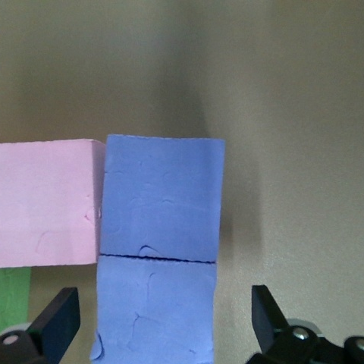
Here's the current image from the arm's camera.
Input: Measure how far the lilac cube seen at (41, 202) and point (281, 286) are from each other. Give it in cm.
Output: 15.5 cm.
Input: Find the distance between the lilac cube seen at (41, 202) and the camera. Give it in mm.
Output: 148 mm.
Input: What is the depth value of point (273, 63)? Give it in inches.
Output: 7.9 in.
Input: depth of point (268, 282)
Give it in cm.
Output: 19.3 cm.
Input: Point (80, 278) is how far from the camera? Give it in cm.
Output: 20.3 cm.
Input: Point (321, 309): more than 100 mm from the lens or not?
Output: Yes.
